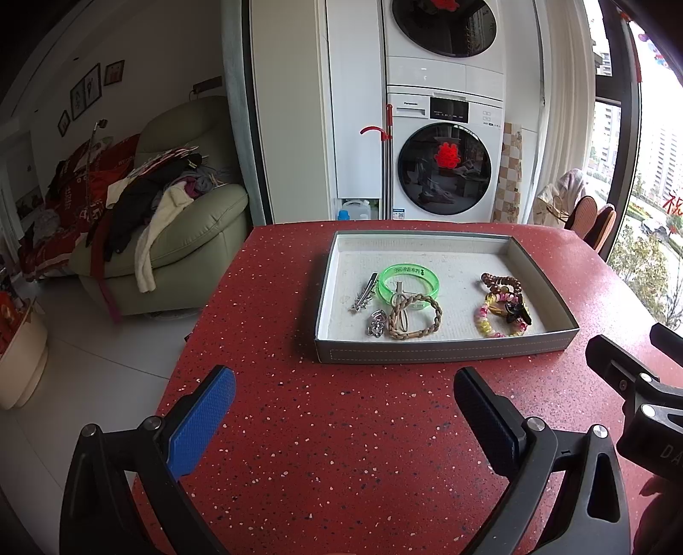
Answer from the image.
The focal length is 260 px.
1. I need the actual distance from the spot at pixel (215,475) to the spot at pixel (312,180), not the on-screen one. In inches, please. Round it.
roughly 40 in
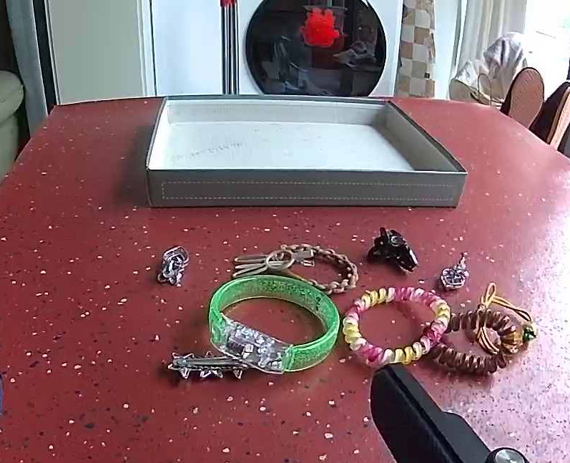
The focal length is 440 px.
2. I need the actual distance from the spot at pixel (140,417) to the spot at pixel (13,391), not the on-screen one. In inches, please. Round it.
roughly 3 in
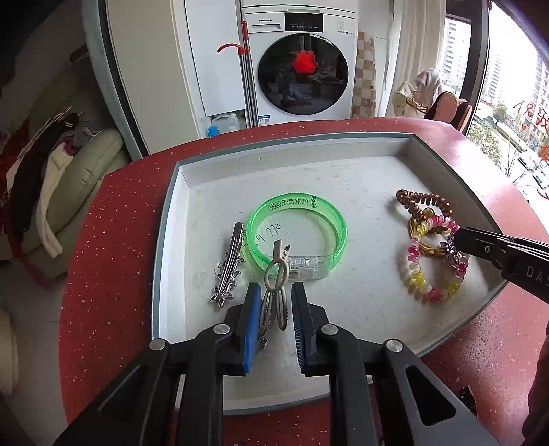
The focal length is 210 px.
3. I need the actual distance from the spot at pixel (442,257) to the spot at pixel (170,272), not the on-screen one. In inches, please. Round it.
roughly 9 in
